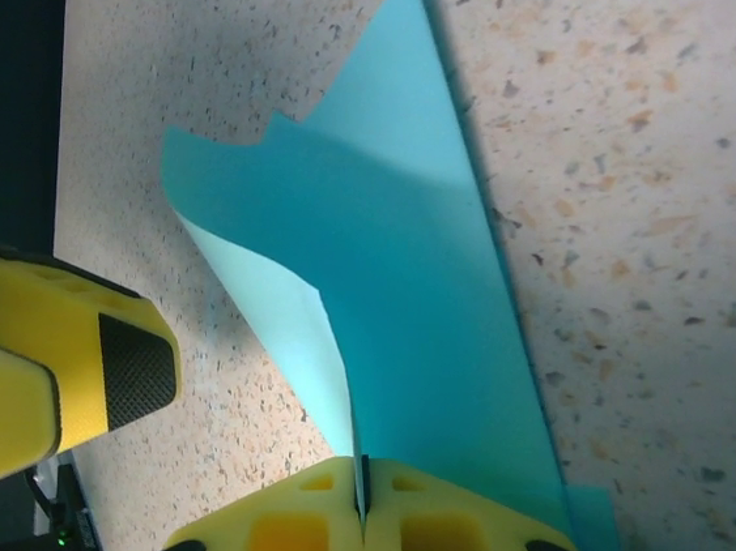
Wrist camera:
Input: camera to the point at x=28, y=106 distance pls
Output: 0.54 m
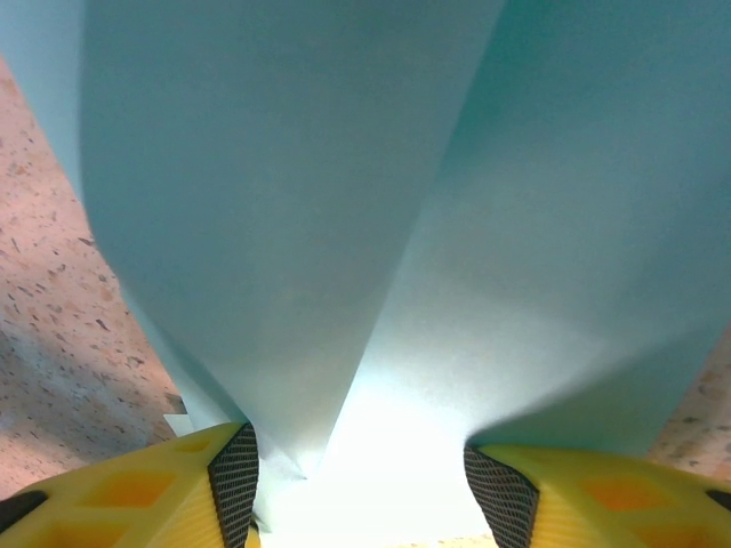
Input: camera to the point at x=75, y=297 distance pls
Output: 0.09 m
